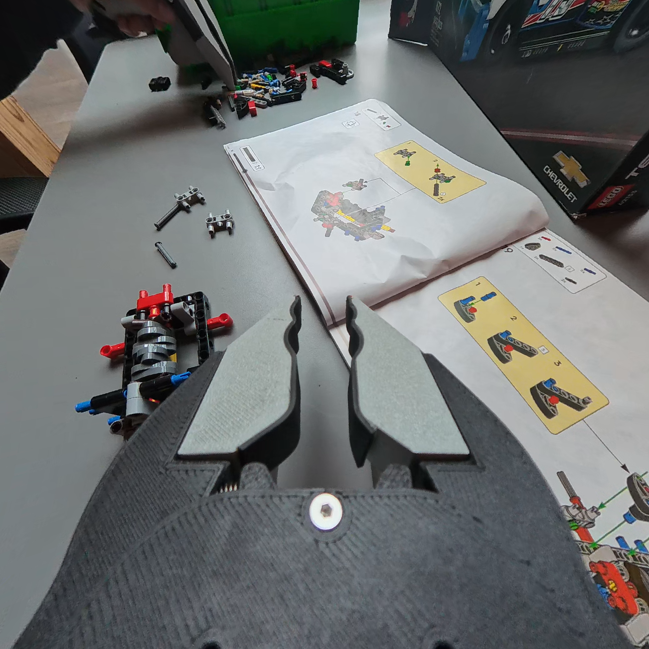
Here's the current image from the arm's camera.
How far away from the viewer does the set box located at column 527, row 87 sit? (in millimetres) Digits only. 248
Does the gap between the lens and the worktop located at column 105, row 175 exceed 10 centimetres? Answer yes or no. Yes.
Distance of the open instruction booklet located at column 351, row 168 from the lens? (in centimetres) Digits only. 26.8
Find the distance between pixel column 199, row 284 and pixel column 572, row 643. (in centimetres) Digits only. 23.6
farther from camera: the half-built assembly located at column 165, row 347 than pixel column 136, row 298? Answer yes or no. No.
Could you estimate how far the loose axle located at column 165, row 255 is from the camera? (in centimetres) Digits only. 22.8
